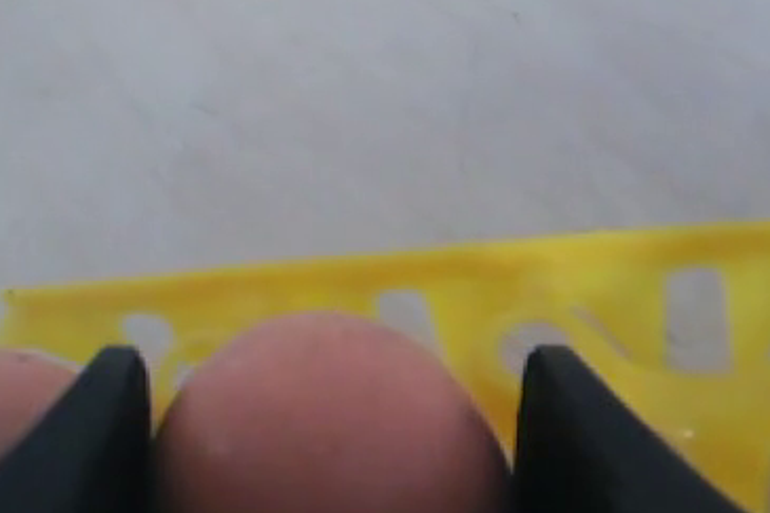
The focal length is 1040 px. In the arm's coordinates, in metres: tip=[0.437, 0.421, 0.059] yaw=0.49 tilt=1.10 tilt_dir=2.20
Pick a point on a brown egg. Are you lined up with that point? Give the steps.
Brown egg: pixel (328, 505)
Where the gripper would land, going straight down: (338, 419)
Error right in the image ≈ 0.004 m
Error up in the image ≈ -0.017 m
Image right, in the arm's axes = (cos(yaw), sin(yaw)) = (cos(0.49), sin(0.49)) = (0.882, 0.471)
Image up, in the arm's axes = (-sin(yaw), cos(yaw)) = (-0.471, 0.882)
Move = error right × image right + error up × image up = 0.004 × (0.882, 0.471) + (-0.017) × (-0.471, 0.882) = (0.012, -0.013) m
Goal = tip + move = (0.437, 0.421) + (0.012, -0.013) = (0.449, 0.408) m
Distance to move = √(0.012² + (-0.013)²) = 0.018 m
Lined up (within 0.02 m)? 0.018 < 0.02, so yes
